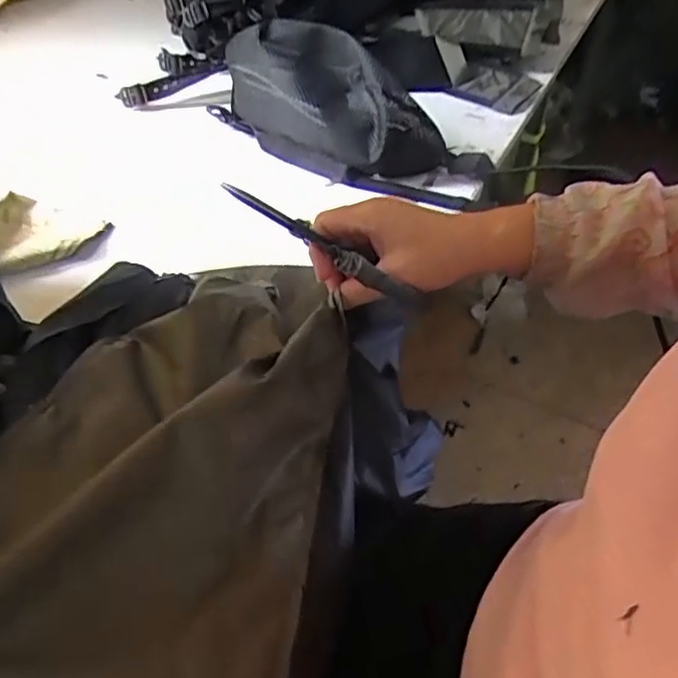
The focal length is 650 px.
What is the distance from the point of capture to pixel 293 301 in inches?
22.34

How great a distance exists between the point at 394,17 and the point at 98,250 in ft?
1.79

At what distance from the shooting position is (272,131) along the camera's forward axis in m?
0.72

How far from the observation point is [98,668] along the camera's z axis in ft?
1.04

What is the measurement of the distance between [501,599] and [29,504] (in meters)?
0.28

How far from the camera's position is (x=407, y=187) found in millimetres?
717

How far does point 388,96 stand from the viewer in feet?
2.23

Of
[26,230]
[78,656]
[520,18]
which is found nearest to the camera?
[78,656]

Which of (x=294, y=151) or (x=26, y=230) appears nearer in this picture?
(x=26, y=230)

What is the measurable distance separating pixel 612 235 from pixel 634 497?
0.718ft

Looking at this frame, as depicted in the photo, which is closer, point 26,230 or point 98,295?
point 98,295

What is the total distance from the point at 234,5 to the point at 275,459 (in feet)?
2.41

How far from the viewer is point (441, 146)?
71.8 centimetres

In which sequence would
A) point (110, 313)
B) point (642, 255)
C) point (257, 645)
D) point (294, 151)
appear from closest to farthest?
point (257, 645)
point (642, 255)
point (110, 313)
point (294, 151)

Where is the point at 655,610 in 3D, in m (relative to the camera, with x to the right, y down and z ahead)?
(0.118, 0.102, 0.247)

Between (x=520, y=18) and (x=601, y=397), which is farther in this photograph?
(x=601, y=397)

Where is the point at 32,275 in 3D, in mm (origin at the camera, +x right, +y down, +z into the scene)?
(-281, -59, 594)

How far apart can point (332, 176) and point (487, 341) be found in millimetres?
882

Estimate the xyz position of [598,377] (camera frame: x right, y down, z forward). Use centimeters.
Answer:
(58.8, 8.8, 148.7)

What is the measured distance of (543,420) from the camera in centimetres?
142.4

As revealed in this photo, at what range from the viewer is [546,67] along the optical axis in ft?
2.98

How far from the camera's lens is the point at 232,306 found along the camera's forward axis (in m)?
0.48

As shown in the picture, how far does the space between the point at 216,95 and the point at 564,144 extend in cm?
96.0
